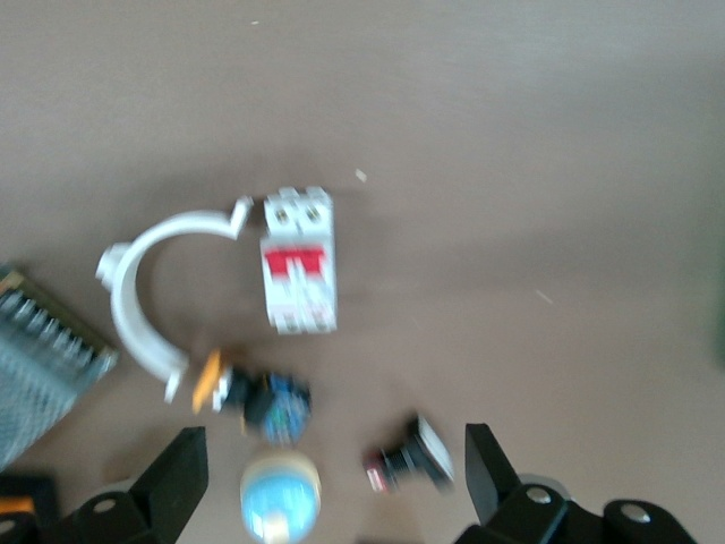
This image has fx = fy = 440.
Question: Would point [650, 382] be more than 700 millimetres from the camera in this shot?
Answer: No

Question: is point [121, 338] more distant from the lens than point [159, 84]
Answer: Yes

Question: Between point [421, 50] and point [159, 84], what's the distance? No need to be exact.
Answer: 159 millimetres

